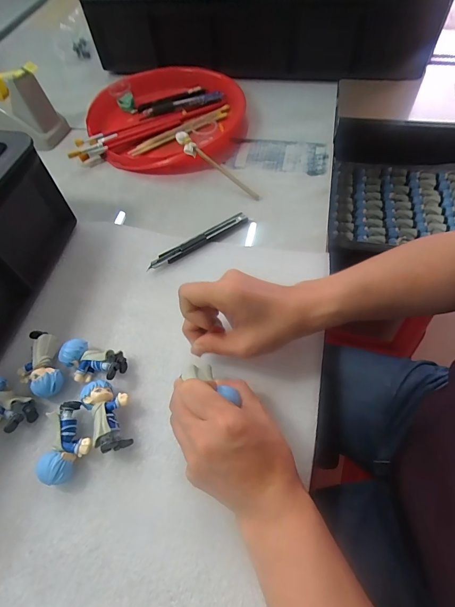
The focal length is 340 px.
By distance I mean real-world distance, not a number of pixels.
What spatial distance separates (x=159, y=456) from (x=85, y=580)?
9.3 cm

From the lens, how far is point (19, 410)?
0.977ft

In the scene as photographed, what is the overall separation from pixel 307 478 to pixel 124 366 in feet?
0.62

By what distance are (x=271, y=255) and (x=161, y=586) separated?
318 mm

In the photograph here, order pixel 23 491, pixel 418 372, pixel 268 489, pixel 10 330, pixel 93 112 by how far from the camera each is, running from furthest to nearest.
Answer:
1. pixel 93 112
2. pixel 418 372
3. pixel 10 330
4. pixel 23 491
5. pixel 268 489

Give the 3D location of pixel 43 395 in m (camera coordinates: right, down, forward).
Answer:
(-0.167, 0.084, 0.307)

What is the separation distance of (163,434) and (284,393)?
4.44 inches

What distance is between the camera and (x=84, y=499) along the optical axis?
27.0cm

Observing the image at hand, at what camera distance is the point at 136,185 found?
0.49 m

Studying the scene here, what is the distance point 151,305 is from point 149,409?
113mm

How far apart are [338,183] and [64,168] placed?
1.994 feet

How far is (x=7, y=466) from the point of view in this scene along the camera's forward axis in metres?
0.29

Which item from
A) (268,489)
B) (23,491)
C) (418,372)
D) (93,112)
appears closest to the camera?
(268,489)

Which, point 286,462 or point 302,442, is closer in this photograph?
point 286,462

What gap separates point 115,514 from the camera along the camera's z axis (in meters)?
0.26

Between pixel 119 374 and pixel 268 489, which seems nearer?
pixel 268 489

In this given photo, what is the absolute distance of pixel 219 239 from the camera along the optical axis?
40.9 centimetres

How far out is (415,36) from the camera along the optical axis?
618 millimetres

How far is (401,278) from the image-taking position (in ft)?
0.94

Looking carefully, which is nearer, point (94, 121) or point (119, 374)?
point (119, 374)

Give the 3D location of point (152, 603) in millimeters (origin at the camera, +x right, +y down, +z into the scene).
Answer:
(-52, 208, 235)

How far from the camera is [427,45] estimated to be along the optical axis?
69.5cm

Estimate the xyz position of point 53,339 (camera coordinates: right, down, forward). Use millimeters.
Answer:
(-172, 35, 334)
